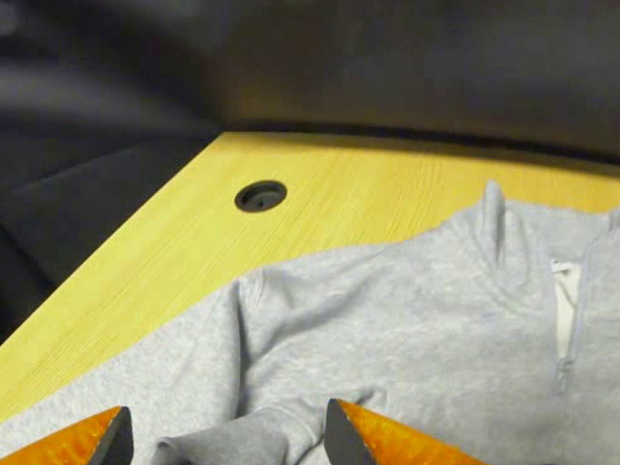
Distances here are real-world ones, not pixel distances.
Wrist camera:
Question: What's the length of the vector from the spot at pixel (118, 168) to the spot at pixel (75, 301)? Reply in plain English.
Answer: ~33 centimetres

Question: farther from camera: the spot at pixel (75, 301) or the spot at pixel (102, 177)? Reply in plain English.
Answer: I'd go with the spot at pixel (102, 177).

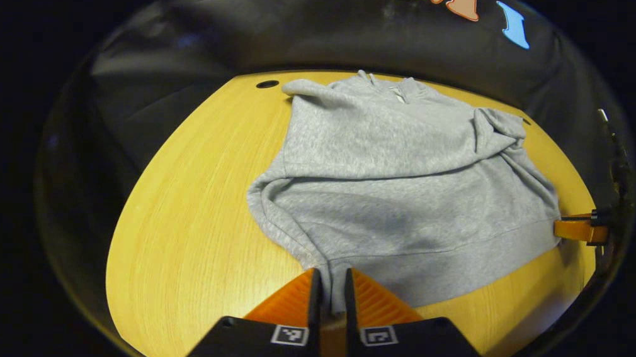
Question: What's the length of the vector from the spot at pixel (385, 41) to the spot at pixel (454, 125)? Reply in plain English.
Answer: ~35 centimetres

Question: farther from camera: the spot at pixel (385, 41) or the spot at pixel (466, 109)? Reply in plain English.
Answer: I'd go with the spot at pixel (385, 41).

